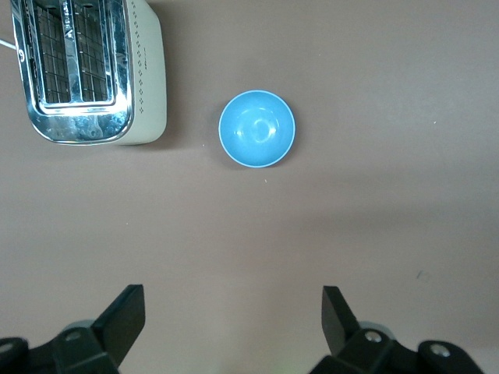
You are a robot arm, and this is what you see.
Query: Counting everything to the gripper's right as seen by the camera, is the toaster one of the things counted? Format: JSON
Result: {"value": "no"}
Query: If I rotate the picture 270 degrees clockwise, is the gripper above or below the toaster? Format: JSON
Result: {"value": "above"}
